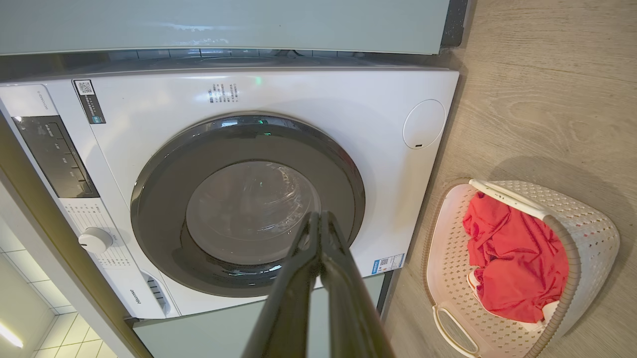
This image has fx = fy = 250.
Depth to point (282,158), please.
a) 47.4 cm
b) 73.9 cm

a

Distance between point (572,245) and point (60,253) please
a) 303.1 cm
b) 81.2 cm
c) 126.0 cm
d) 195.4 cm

b

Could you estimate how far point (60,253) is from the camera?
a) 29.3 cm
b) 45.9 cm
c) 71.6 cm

b

